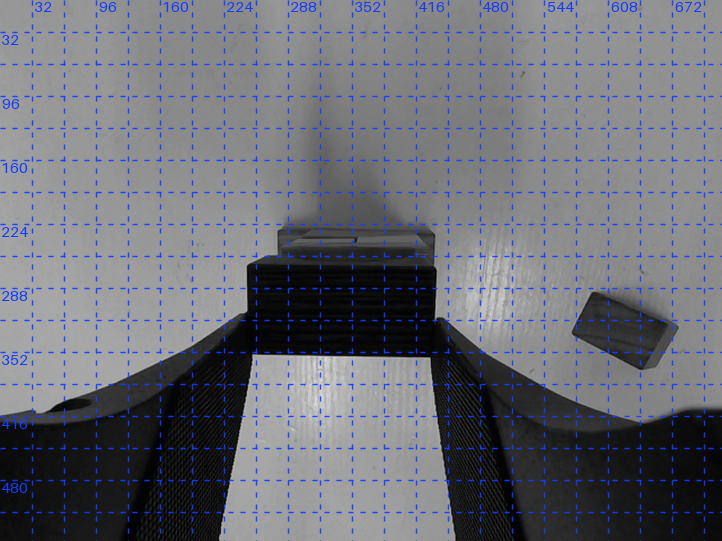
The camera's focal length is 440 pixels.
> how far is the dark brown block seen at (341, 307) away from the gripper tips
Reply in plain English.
The dark brown block seen at (341, 307) is located 14 mm from the end effector's fingertips.
